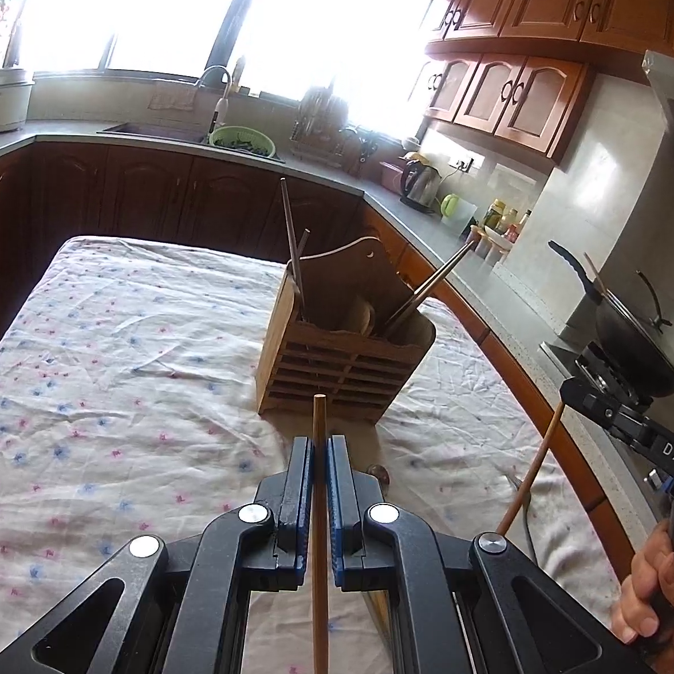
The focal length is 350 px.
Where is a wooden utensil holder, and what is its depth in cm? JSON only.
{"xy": [344, 353], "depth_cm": 32.8}
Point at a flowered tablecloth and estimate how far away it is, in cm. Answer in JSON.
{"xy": [103, 382], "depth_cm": 31.1}
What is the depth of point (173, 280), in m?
0.487
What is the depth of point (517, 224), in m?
1.195
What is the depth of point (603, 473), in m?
0.426
